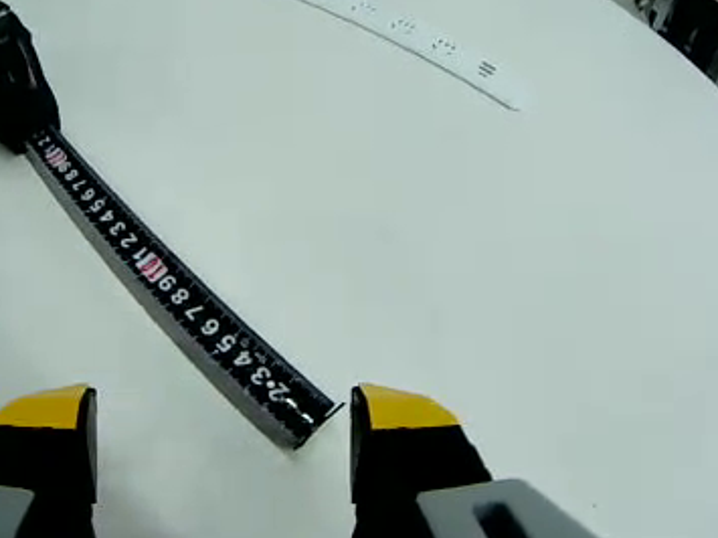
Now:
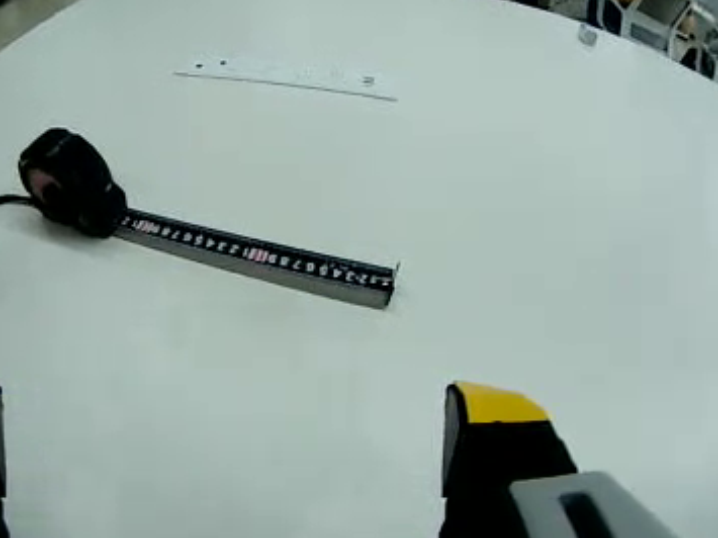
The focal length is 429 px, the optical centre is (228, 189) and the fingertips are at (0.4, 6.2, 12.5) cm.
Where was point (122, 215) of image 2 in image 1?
[44, 132]
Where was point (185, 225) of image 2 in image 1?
[95, 178]
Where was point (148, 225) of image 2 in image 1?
[60, 158]
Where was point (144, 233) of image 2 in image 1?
[48, 166]
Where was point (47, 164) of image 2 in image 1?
out of view
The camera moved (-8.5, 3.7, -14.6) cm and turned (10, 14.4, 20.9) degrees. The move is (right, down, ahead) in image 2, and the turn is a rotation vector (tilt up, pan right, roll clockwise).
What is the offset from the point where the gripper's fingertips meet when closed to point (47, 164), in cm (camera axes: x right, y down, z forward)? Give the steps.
Match in image 1: out of view, so can't triangulate
Depth by eye ≈ 32.0 cm
Right of the camera ≈ -14.4 cm
Down from the camera ≈ -1.9 cm
Offset = (right, down, depth) - fingertips = (-14.4, -1.9, 32.0) - (0.4, 6.2, 12.5) = (-14.8, -8.1, 19.5) cm
Between the fingers? no
